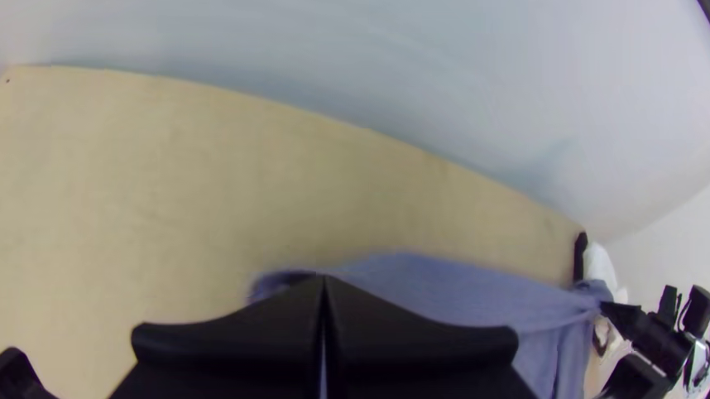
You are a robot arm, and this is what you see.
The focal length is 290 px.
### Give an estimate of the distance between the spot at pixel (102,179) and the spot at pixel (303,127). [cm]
19.5 centimeters

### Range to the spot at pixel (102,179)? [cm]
16.1 centimeters

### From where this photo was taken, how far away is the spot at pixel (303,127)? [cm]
27.4 centimeters

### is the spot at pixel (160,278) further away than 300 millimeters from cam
no

